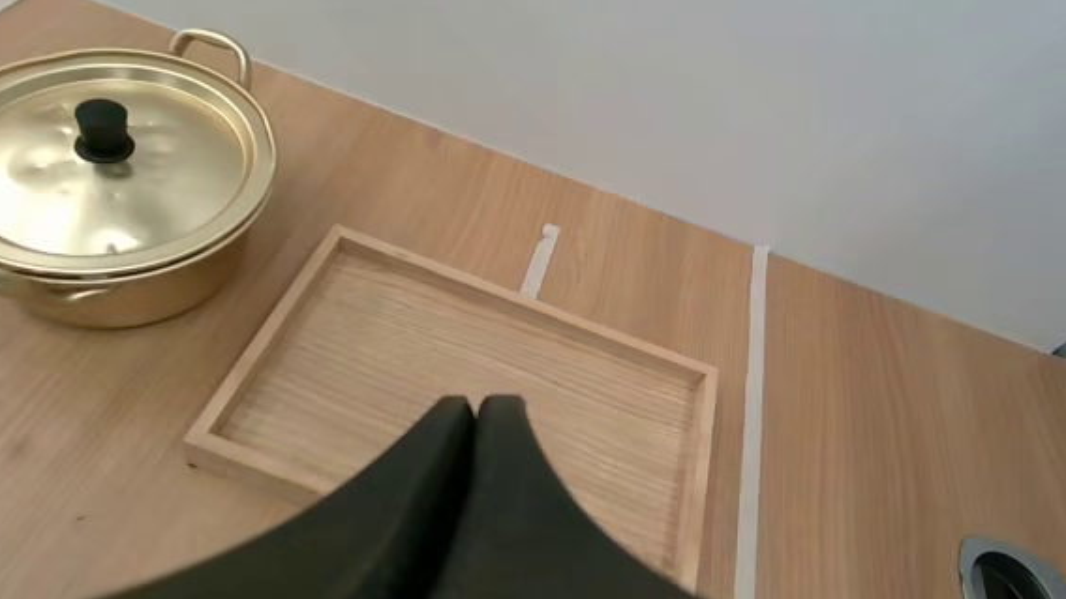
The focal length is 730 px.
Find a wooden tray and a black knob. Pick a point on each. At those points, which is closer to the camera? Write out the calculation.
Wooden tray: pixel (466, 374), depth ≈ 43.2 cm
Black knob: pixel (106, 132), depth ≈ 36.7 cm
Comparison: 36.7 < 43.2
Answer: black knob
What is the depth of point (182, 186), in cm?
38.6
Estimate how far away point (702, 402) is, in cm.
44.9
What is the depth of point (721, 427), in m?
0.465
